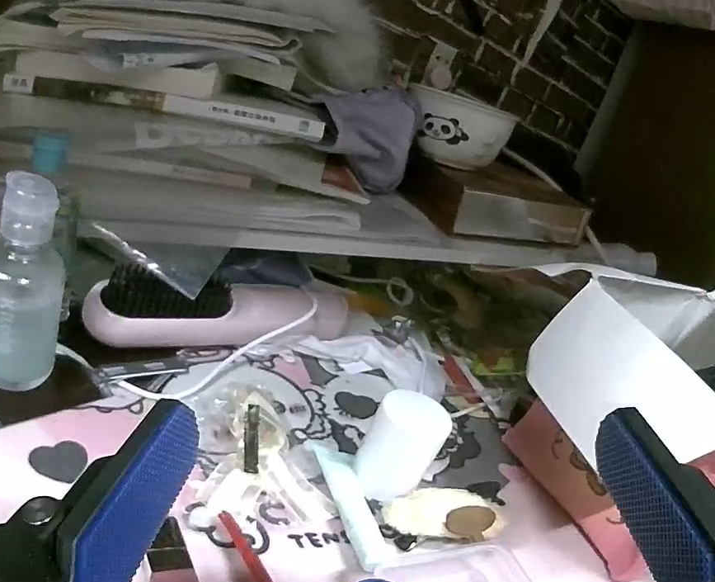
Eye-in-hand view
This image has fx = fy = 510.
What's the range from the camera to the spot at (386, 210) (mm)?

about 425 mm

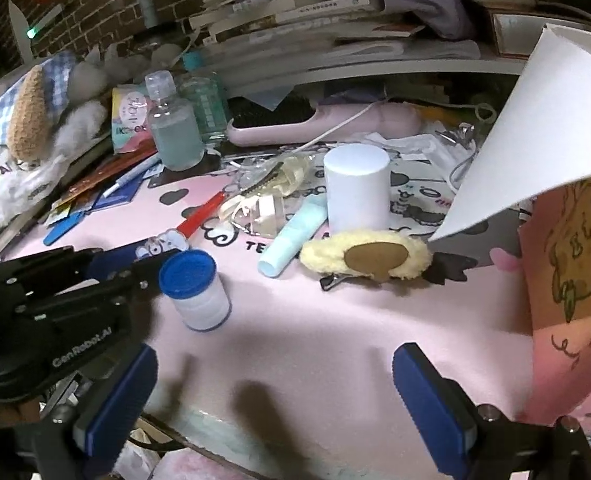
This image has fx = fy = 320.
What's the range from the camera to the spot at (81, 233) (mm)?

about 268 mm

